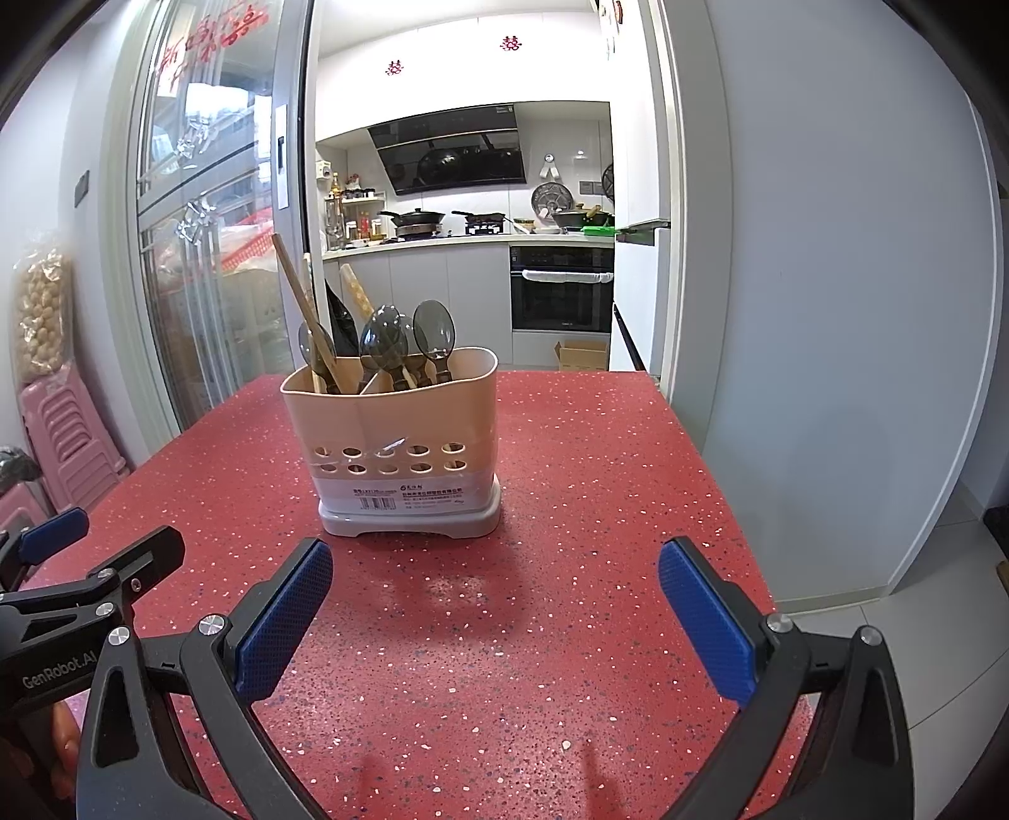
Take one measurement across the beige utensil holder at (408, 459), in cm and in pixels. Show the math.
Real size ≈ 12.3 cm
Opposite edges: (389, 376), (393, 530)
Size in pixels = √((393 - 389)² + (530 - 376)²) = 154 px
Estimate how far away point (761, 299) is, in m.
0.420
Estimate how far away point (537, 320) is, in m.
2.007
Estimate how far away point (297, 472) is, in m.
0.396
